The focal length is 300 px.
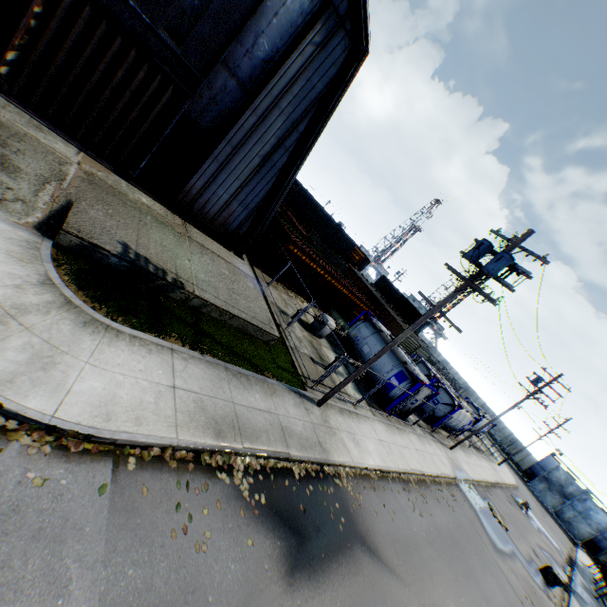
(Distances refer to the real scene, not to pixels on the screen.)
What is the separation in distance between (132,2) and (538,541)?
140 feet

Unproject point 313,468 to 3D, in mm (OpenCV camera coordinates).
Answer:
(315, 5210, 9609)

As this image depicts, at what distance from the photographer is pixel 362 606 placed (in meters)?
7.27

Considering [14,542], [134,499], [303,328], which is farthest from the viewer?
[303,328]

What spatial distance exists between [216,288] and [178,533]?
26.7ft

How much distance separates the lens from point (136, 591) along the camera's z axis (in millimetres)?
4426

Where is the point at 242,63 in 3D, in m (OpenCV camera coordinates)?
(-2.40, -9.44, 11.91)

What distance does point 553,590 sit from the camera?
19344 millimetres

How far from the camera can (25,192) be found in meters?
7.98

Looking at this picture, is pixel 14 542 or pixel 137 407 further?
pixel 137 407

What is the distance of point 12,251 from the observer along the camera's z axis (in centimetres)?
671

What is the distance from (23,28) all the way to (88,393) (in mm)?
11785

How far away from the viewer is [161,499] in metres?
5.58

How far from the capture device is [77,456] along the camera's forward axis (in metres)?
5.06

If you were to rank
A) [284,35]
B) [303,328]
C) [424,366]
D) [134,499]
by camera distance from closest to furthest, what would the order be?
[134,499]
[284,35]
[303,328]
[424,366]

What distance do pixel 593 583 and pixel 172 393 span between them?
46.2 meters

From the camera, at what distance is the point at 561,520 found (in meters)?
44.5

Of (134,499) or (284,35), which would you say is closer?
(134,499)

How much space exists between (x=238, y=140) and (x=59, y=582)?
14563 mm

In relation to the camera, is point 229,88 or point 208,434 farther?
point 229,88

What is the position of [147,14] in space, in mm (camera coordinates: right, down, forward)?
(-5209, -9642, 10133)

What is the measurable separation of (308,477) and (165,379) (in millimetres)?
5196

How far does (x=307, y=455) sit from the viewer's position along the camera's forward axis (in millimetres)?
9539
